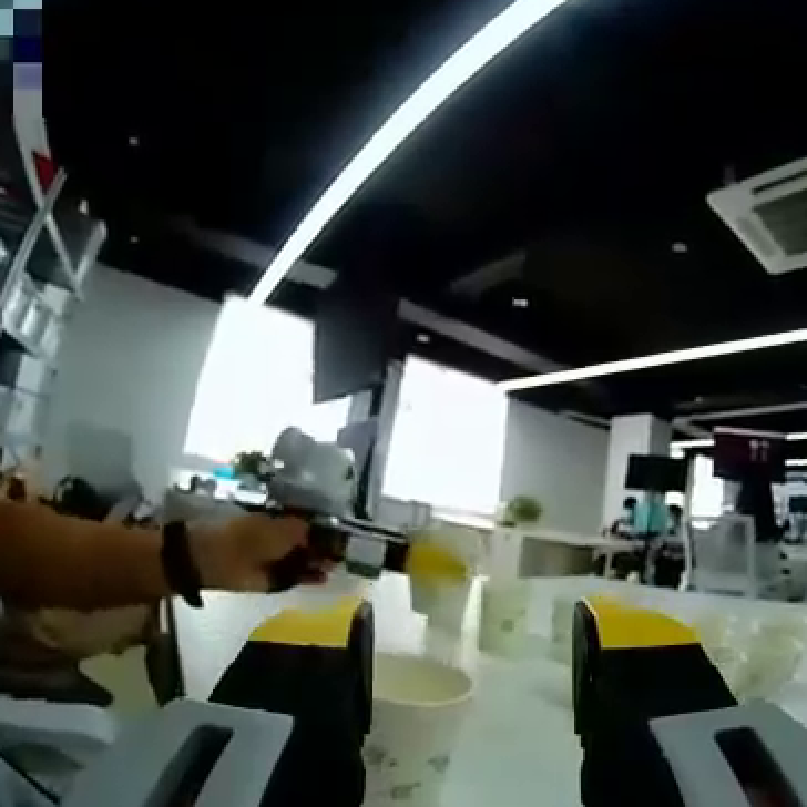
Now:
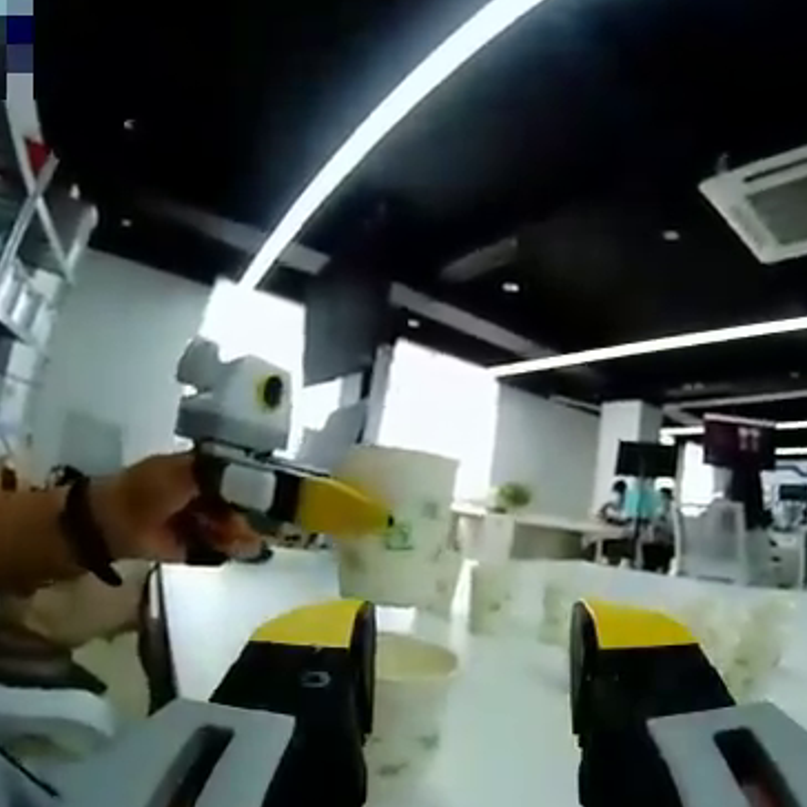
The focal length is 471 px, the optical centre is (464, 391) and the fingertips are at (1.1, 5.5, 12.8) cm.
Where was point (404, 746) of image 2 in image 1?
[416, 768]
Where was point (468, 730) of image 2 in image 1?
[480, 752]
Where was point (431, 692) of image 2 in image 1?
[443, 716]
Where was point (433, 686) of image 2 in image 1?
[445, 709]
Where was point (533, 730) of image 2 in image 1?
[542, 749]
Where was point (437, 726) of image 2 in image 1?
[449, 748]
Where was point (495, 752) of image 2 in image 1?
[505, 772]
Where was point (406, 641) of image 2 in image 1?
[416, 661]
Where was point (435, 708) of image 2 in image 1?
[447, 731]
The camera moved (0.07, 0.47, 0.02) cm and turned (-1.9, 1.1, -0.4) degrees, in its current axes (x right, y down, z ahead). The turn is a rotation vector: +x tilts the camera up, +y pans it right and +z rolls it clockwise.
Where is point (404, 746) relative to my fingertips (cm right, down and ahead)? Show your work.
In image 1: (416, 768)
Lens distortion: too large to triangulate
Depth ≈ 17.8 cm
Right of the camera ≈ -2.9 cm
Down from the camera ≈ 17.2 cm
From the fingertips = (right, down, depth) - fingertips = (-2.9, 17.2, 17.8) - (1.1, 5.5, 12.8) = (-4.0, 11.7, 5.0) cm
Would closing now pinch that exact spot? no
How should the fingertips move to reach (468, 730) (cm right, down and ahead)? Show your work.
In image 1: (480, 752)
Lens distortion: too large to triangulate
Depth ≈ 27.7 cm
Right of the camera ≈ 0.3 cm
Down from the camera ≈ 24.7 cm
From the fingertips = (right, down, depth) - fingertips = (0.3, 24.7, 27.7) - (1.1, 5.5, 12.8) = (-0.8, 19.2, 14.9) cm
Would closing now pinch that exact spot? no
